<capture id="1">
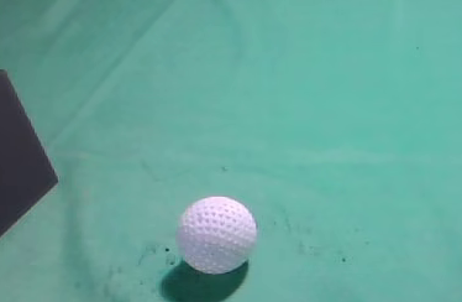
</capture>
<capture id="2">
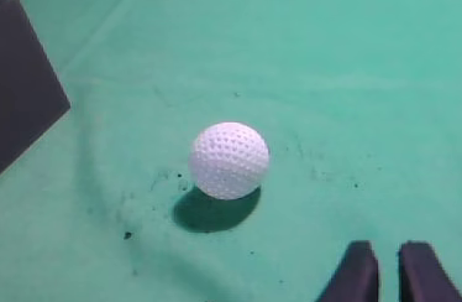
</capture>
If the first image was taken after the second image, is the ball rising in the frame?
No.
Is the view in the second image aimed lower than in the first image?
Yes.
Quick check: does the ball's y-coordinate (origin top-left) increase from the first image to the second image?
No.
